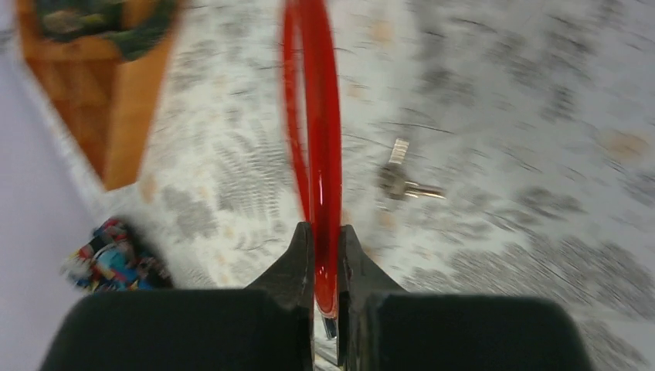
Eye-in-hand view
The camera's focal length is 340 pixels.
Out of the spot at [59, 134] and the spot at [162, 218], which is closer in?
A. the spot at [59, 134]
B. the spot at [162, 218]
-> B. the spot at [162, 218]
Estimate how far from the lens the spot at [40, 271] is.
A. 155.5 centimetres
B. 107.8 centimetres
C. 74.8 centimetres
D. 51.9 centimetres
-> C. 74.8 centimetres
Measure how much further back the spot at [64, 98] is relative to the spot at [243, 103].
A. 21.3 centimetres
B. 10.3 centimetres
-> A. 21.3 centimetres
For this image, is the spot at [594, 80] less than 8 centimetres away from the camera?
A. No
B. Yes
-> A. No
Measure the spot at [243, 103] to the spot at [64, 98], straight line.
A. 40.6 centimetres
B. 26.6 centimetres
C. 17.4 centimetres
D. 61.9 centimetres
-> A. 40.6 centimetres
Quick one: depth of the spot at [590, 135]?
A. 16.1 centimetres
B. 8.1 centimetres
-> A. 16.1 centimetres
